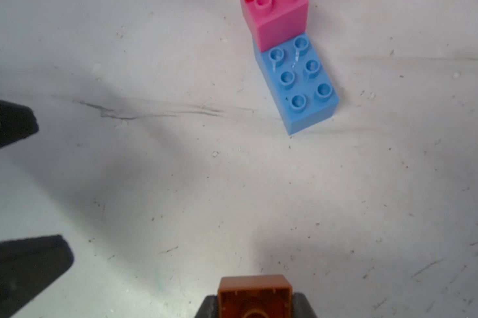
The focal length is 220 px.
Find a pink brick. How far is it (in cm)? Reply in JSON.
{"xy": [275, 11], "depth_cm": 12.0}
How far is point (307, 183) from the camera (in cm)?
14.1
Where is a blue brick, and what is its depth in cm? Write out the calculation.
Location: (305, 96)
Edge pixels: (282, 43), (316, 122)
Apparent size = √((316 - 282)² + (122 - 43)²) = 86 px
Real size ≈ 5.1 cm
Depth = focal length · real size / apparent size = 220 · 5.1 / 86 = 13.0 cm
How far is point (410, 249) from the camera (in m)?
0.13
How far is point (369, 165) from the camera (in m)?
0.14
